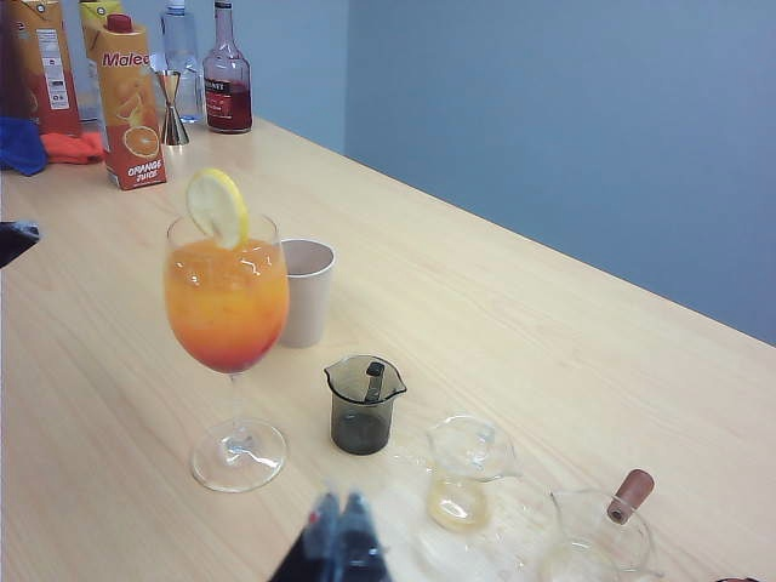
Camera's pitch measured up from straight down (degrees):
58
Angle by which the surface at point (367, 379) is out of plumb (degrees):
73
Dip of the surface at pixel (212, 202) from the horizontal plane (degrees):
72
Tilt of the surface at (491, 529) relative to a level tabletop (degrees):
0
